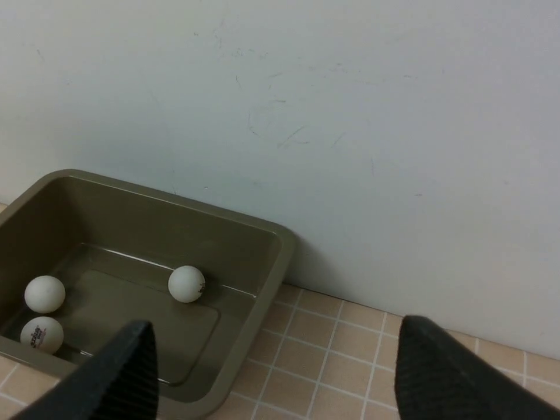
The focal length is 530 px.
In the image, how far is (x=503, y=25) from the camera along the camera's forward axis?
0.37 metres

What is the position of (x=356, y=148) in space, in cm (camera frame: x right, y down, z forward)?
(6.7, -5.5, 47.3)

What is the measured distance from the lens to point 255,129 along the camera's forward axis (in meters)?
0.49

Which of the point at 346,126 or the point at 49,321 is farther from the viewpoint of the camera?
the point at 49,321

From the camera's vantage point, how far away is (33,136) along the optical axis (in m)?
0.60

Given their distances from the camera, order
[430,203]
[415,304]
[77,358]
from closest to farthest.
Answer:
[430,203], [77,358], [415,304]

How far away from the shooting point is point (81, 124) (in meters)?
0.56

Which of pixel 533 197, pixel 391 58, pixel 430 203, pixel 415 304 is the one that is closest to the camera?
pixel 391 58

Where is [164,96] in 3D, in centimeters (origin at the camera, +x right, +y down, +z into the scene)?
(-11.0, -10.8, 50.2)

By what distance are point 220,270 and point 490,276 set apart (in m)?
0.28

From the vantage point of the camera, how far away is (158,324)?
561 millimetres

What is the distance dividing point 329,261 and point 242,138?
16.8 cm

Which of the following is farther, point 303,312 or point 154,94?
point 303,312

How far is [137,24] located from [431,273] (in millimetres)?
365

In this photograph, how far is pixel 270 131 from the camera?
1.605ft

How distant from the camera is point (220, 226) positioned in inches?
22.22

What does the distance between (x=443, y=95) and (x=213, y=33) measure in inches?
7.57

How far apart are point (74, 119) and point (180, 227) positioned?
0.525 ft

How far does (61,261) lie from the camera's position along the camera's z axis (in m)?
0.62

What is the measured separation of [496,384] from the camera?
3.39 inches

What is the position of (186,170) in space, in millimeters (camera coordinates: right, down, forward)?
(-99, -42, 554)

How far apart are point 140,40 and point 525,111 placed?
1.061 ft
